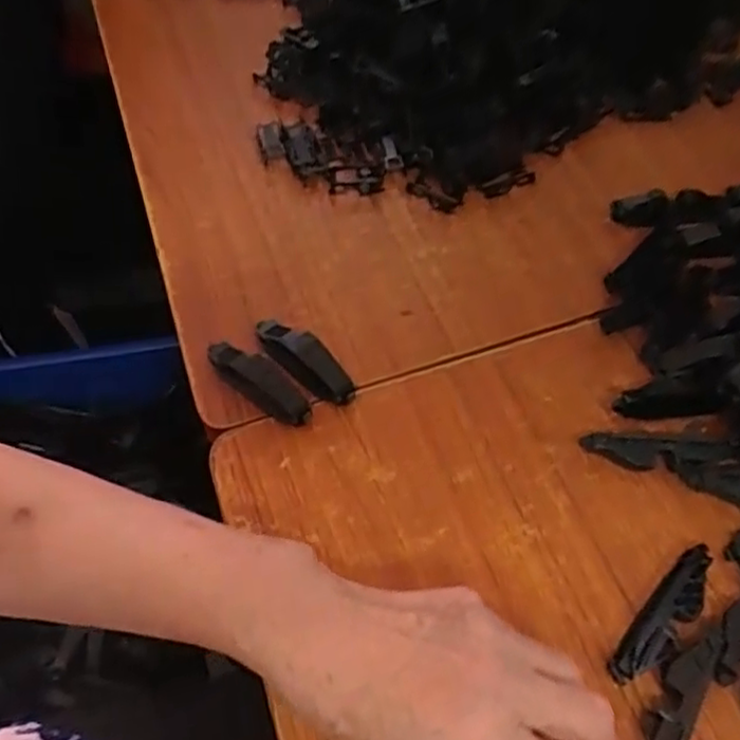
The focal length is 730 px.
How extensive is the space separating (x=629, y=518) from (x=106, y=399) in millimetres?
619

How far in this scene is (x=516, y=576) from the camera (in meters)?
0.375

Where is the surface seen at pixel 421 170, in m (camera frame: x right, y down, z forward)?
(0.038, -0.146, 0.536)

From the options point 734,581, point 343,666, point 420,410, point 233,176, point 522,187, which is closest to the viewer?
point 343,666

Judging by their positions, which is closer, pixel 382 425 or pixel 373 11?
pixel 382 425

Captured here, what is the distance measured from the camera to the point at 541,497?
0.395 m

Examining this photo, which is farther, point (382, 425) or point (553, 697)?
point (382, 425)

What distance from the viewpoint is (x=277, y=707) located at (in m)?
0.336

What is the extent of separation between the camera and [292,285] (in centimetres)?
48.6

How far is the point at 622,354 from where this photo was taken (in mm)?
446

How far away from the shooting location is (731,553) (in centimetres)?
37.1

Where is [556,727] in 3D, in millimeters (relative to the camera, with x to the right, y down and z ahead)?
(72, 139, 284)

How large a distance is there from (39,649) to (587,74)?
0.716 m

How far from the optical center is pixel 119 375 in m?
0.814

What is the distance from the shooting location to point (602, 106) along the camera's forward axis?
560 mm

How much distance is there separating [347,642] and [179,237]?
1.076 ft

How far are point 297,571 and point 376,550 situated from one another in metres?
0.087

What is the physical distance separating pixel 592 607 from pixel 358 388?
174mm

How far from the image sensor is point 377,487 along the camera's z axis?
0.401 m

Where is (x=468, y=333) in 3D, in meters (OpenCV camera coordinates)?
(0.063, -0.023, 0.463)

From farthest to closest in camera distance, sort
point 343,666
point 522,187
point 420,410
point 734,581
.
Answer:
point 522,187, point 420,410, point 734,581, point 343,666

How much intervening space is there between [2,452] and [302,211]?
0.277 metres
